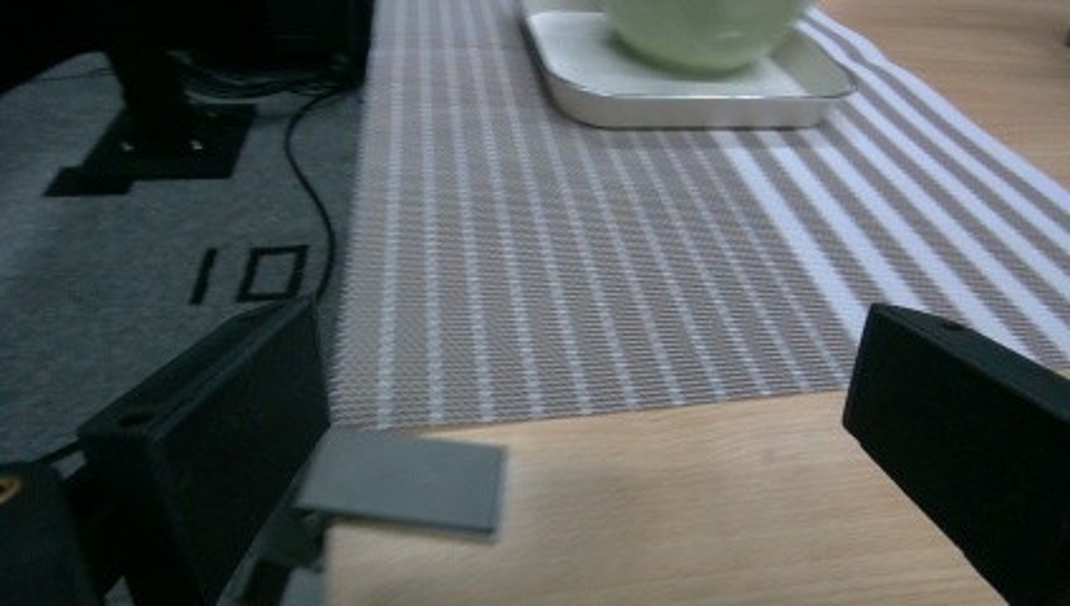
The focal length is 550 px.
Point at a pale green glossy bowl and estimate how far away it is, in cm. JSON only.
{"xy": [700, 36], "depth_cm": 25.8}
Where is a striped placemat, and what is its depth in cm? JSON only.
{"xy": [596, 271], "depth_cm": 18.1}
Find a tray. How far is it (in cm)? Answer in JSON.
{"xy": [606, 77], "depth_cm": 27.8}
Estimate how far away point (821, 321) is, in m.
0.17
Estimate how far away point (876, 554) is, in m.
0.12
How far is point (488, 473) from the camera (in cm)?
12.9
